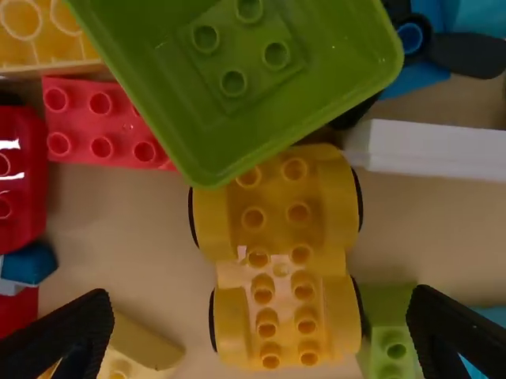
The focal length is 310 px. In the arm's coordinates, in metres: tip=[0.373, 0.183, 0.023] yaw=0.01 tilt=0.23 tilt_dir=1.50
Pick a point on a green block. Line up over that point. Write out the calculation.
Green block: pixel (231, 79)
Spot straight below the gripper: (260, 269)
Offset right in the image ≈ -0.009 m
Offset up in the image ≈ 0.069 m
Image right, in the arm's axes = (cos(yaw), sin(yaw)) = (cos(0.01), sin(0.01)) = (1.000, 0.010)
Image up, in the arm's axes = (-sin(yaw), cos(yaw)) = (-0.010, 1.000)
Move = offset right × image right + offset up × image up = -0.009 × (1.000, 0.010) + 0.069 × (-0.010, 1.000) = (-0.010, 0.069) m
Target = tip + move = (0.373, 0.183) + (-0.010, 0.069) = (0.363, 0.252) m
Distance to move = √((-0.010)² + 0.069²) = 0.070 m
Lined up to begin with (within 0.02 m)? 0.070 ≥ 0.02, so no
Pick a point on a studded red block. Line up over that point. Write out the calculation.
Studded red block: pixel (96, 125)
Spot straight below the gripper: (260, 269)
Offset right in the image ≈ -0.062 m
Offset up in the image ≈ 0.054 m
Image right, in the arm's axes = (cos(yaw), sin(yaw)) = (cos(0.01), sin(0.01)) = (1.000, 0.010)
Image up, in the arm's axes = (-sin(yaw), cos(yaw)) = (-0.010, 1.000)
Move = offset right × image right + offset up × image up = -0.062 × (1.000, 0.010) + 0.054 × (-0.010, 1.000) = (-0.063, 0.053) m
Target = tip + move = (0.373, 0.183) + (-0.063, 0.053) = (0.310, 0.236) m
Distance to move = √((-0.063)² + 0.053²) = 0.082 m
Lined up to begin with (within 0.02 m)? 0.082 ≥ 0.02, so no
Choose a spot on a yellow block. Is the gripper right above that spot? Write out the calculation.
Yellow block: pixel (277, 230)
Spot straight below the gripper: (260, 269)
Offset right in the image ≈ 0.006 m
Offset up in the image ≈ 0.016 m
Image right, in the arm's axes = (cos(yaw), sin(yaw)) = (cos(0.01), sin(0.01)) = (1.000, 0.010)
Image up, in the arm's axes = (-sin(yaw), cos(yaw)) = (-0.010, 1.000)
Move = offset right × image right + offset up × image up = 0.006 × (1.000, 0.010) + 0.016 × (-0.010, 1.000) = (0.006, 0.016) m
Target = tip + move = (0.373, 0.183) + (0.006, 0.016) = (0.379, 0.199) m
Distance to move = √(0.006² + 0.016²) = 0.017 m
Lined up (within 0.02 m)? 0.017 < 0.02, so yes
